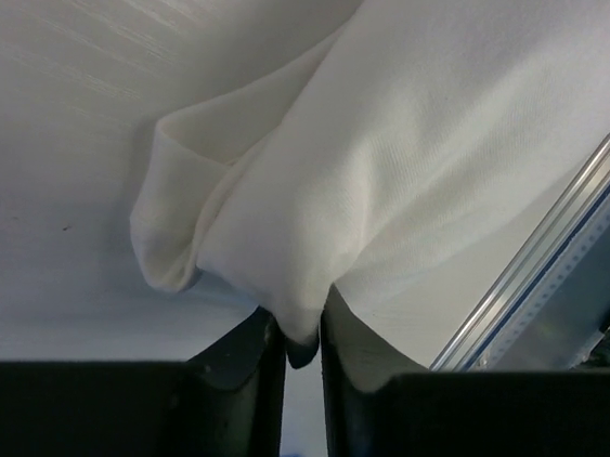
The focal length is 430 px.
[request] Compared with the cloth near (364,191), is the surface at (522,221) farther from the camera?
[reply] Yes.
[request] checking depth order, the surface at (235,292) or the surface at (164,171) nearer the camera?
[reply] The surface at (164,171).
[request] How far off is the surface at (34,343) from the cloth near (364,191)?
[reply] 11.4 cm.
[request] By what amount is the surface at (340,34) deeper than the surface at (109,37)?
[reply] 2.9 cm.
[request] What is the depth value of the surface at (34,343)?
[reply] 13.2 cm.
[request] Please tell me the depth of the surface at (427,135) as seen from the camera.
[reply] 13.4 cm.
